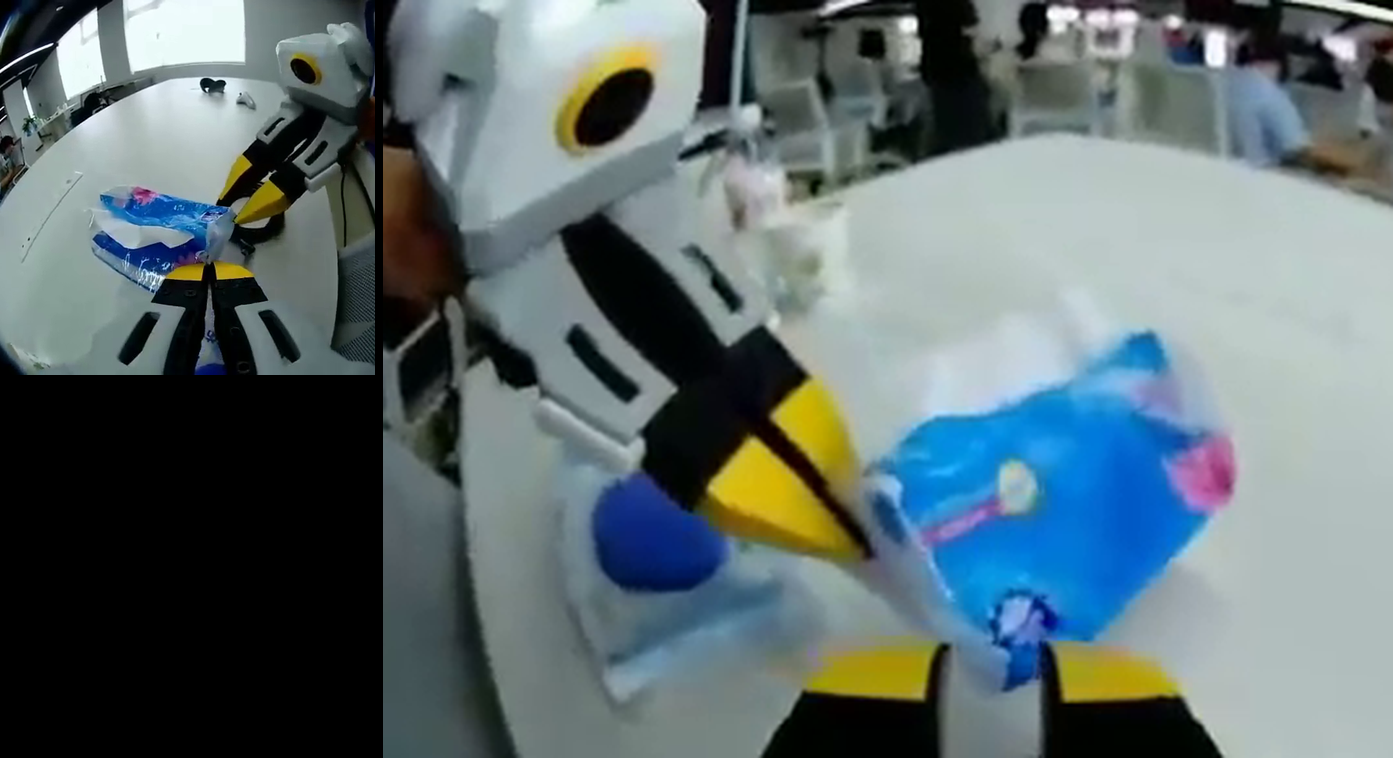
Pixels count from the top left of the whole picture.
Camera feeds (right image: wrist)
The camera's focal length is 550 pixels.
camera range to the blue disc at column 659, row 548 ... 10 inches.
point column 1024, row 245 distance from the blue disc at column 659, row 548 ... 17 inches.
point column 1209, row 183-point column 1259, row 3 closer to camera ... Point column 1209, row 183.
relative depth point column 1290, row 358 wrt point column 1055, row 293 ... -5 inches.
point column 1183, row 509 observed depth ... 6 inches.
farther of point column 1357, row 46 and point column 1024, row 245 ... Point column 1357, row 46.
